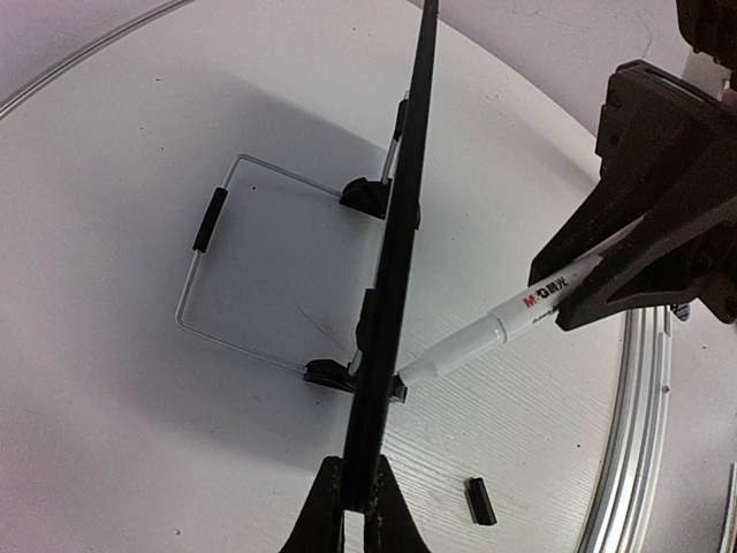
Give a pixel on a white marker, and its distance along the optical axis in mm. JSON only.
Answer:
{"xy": [495, 328], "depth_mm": 96}

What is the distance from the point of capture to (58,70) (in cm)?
30.6

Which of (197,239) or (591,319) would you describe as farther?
(197,239)

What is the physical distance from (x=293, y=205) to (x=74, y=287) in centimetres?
18.9

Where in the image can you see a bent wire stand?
(210, 219)

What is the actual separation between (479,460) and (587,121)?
0.637 meters

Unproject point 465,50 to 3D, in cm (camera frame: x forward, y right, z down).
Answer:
(56.1, 17.6, -36.1)

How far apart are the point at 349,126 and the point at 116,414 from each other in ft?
1.099

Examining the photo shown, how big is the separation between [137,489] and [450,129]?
469 millimetres

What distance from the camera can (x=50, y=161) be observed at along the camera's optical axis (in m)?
0.263

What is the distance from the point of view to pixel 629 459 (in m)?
0.321

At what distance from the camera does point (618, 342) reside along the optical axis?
15.60 inches

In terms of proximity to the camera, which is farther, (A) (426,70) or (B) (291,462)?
(B) (291,462)

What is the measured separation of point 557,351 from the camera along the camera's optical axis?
1.166ft

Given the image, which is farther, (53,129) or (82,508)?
(53,129)

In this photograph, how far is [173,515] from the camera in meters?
0.198

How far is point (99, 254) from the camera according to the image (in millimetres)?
251

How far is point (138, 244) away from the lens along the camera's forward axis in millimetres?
266

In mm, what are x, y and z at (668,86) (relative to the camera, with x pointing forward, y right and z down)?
(105, 117, -69)
